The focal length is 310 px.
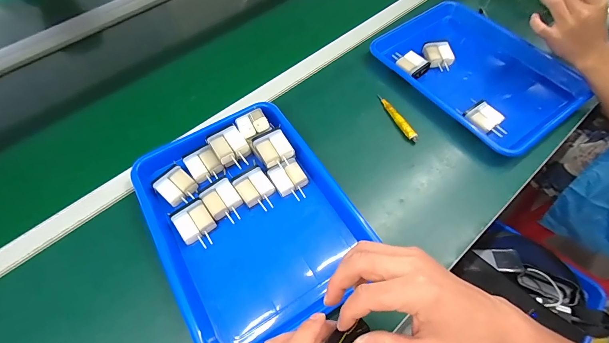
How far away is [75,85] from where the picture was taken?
146.8cm

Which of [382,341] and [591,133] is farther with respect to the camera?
[591,133]

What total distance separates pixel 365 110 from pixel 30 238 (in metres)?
0.560

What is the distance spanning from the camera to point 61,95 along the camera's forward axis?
4.671 ft

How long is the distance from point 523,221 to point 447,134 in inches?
32.82

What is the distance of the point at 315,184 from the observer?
45.8cm

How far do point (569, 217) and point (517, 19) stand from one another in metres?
0.521

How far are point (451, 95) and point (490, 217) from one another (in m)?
0.237

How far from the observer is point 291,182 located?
45.5 cm

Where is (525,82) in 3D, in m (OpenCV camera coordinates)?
(0.435, -0.175, 0.611)

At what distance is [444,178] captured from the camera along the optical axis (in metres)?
0.484

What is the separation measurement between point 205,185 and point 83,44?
1355 mm

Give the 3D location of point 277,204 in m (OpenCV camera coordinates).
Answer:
(-0.039, 0.048, 0.447)

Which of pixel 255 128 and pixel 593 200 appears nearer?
pixel 255 128

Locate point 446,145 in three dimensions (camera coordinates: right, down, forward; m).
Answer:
(0.234, -0.043, 0.512)

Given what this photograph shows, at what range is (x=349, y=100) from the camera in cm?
56.9

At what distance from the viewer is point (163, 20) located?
1.954 meters

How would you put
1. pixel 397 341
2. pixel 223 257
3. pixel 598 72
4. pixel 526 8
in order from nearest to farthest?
pixel 397 341 → pixel 223 257 → pixel 598 72 → pixel 526 8

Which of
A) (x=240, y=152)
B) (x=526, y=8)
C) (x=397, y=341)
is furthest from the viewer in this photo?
(x=526, y=8)

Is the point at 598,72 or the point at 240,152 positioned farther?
the point at 598,72

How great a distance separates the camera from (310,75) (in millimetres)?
591

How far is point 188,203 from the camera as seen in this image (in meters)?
0.444

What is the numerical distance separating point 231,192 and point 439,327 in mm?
310
